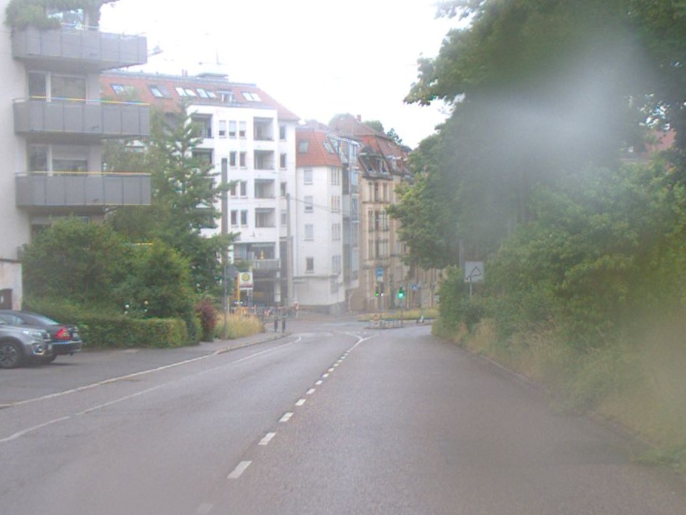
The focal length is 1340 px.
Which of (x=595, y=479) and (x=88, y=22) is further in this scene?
(x=88, y=22)

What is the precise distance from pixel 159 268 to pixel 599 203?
104ft

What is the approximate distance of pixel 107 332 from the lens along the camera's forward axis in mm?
50725

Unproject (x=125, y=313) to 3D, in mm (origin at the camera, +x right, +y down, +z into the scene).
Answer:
(-8225, 2045, 51461)

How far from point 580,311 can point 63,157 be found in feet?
122

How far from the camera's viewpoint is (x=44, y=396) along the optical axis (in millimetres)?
25152

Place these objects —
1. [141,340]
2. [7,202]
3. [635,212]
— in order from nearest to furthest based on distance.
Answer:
[635,212] → [141,340] → [7,202]

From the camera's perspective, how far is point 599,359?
1998cm

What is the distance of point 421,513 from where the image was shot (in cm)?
996

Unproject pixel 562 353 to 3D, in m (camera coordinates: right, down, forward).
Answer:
(4.58, 1.90, 27.81)

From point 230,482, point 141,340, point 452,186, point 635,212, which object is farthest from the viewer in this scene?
point 141,340

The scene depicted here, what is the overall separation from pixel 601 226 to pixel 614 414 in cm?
519

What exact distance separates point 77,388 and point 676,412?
1633 centimetres

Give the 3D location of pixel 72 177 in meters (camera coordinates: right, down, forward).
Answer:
(-11.55, -3.28, 58.52)

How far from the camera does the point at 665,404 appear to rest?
1438 centimetres

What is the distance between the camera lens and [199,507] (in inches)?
405

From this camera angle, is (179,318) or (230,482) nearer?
(230,482)

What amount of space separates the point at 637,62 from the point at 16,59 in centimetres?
4217

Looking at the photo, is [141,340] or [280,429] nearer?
[280,429]

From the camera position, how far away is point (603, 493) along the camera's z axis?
10962 millimetres

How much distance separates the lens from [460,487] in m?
11.4

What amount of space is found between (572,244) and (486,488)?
38.4 ft

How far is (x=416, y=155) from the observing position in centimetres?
4764
